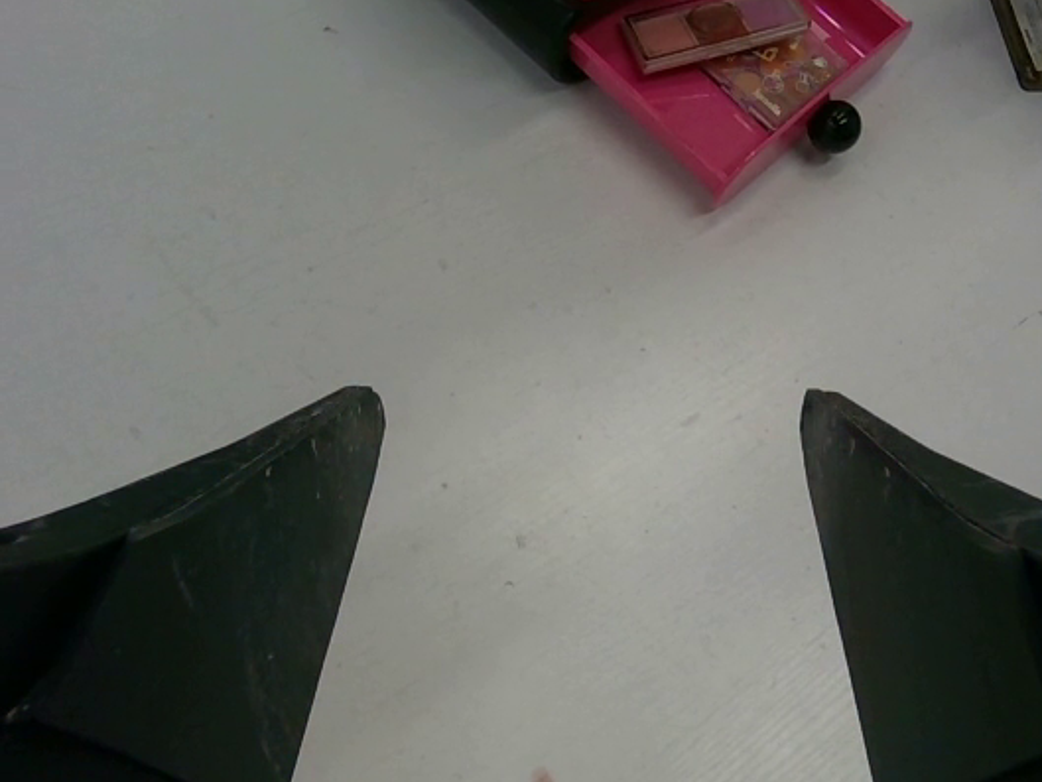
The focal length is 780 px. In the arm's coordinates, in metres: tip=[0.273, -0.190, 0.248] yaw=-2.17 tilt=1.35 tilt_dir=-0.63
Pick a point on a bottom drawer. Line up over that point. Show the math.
Bottom drawer: at (684, 107)
Spot straight below the gripper: (553, 581)
Gap right in the picture ≈ 0.067 m
Gap up in the picture ≈ 0.267 m
Picture right, in the arm's axes = (cos(yaw), sin(yaw)) = (cos(-2.17), sin(-2.17)) = (-0.564, -0.826)
Picture up, in the arm's axes = (-sin(yaw), cos(yaw)) = (0.826, -0.564)
Move = gap right * picture right + gap up * picture up = 0.067 * (-0.564, -0.826) + 0.267 * (0.826, -0.564) = (0.183, -0.206) m
Target = tip + move = (0.273, -0.190) + (0.183, -0.206) = (0.456, -0.396) m
Length of the move = sqrt(0.183^2 + (-0.206)^2) = 0.276 m
Lined up to begin with (within 0.02 m)? 0.276 >= 0.02, so no
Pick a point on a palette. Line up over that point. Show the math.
Palette: at (694, 32)
Spot straight below the gripper: (553, 581)
Gap right in the picture ≈ 0.070 m
Gap up in the picture ≈ 0.304 m
Picture right, in the arm's axes = (cos(yaw), sin(yaw)) = (cos(-2.17), sin(-2.17)) = (-0.564, -0.826)
Picture up, in the arm's axes = (-sin(yaw), cos(yaw)) = (0.826, -0.564)
Move = gap right * picture right + gap up * picture up = 0.070 * (-0.564, -0.826) + 0.304 * (0.826, -0.564) = (0.212, -0.229) m
Target = tip + move = (0.273, -0.190) + (0.212, -0.229) = (0.485, -0.419) m
Length of the move = sqrt(0.212^2 + (-0.229)^2) = 0.312 m
Lined up to begin with (within 0.02 m)? 0.312 >= 0.02, so no
